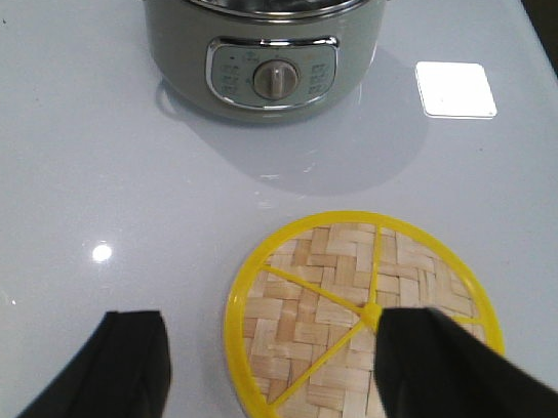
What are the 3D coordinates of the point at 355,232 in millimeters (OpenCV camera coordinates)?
(68, 20, 450)

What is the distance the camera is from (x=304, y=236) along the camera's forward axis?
1.461 feet

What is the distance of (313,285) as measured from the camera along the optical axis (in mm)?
407

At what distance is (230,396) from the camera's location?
15.24 inches

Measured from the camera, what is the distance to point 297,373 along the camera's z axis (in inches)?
14.68

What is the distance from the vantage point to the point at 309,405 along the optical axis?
14.30 inches

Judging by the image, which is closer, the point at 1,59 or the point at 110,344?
the point at 110,344

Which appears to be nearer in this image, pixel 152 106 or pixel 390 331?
pixel 390 331

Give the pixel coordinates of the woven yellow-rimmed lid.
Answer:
(345,330)

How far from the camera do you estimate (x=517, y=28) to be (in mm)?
673

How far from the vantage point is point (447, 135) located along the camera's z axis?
558 millimetres

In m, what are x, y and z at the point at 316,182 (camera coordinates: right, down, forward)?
(0.037, -0.026, 0.507)

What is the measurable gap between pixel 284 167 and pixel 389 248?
139mm

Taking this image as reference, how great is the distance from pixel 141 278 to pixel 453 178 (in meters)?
0.324

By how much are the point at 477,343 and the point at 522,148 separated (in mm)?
519

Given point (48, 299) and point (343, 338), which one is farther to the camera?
point (48, 299)

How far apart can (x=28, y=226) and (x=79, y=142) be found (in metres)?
0.105

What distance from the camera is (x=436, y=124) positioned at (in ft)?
1.855
